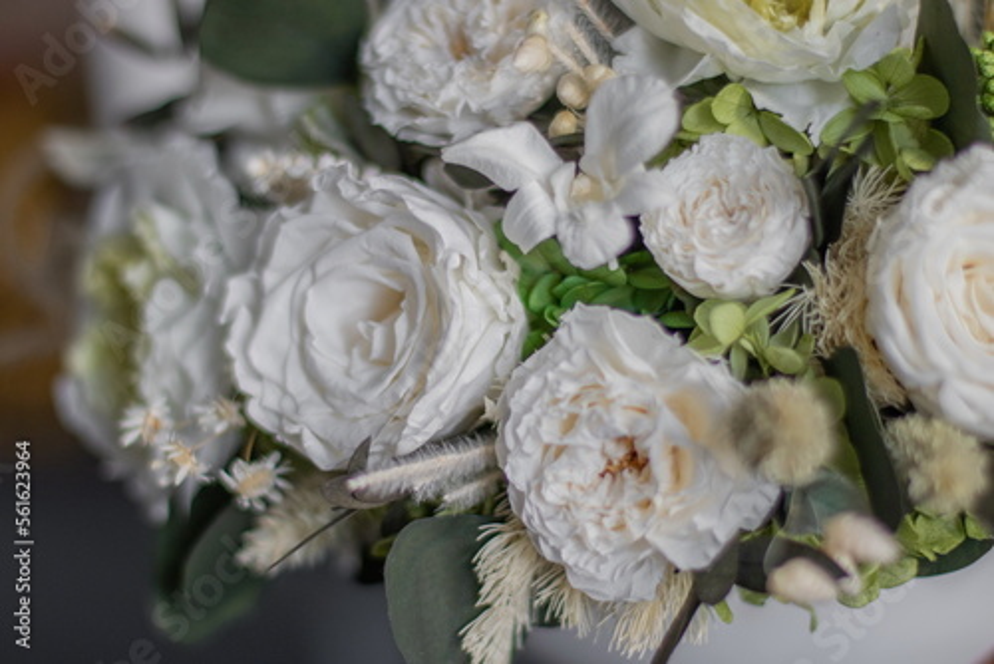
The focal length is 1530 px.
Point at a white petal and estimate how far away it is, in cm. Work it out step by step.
Location: (505, 156)
Endpoints: (442, 152), (561, 160)
Size in the image = √((561 − 442)² + (160 − 152)²) = 119 px
Real size ≈ 2.3 cm
Distance from the camera = focal length × real size ÷ size in the image = 1530 × 2.3 ÷ 119 = 29.6 cm
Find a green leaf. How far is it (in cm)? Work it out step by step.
Location: (867, 440)
Endpoints: (839, 350), (895, 529)
Size in the image = √((895 − 839)² + (529 − 350)²) = 188 px
Real size ≈ 3.4 cm
Distance from the camera = focal length × real size ÷ size in the image = 1530 × 3.4 ÷ 188 = 27.7 cm
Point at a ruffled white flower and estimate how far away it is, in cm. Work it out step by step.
Location: (156, 297)
Endpoints: (156, 515), (164, 138)
Size in the image = √((164 − 156)² + (515 − 138)²) = 377 px
Real size ≈ 8.8 cm
Distance from the camera = focal length × real size ÷ size in the image = 1530 × 8.8 ÷ 377 = 35.7 cm
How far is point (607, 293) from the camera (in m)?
0.302
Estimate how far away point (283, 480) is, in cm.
34.2
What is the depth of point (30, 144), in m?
0.411
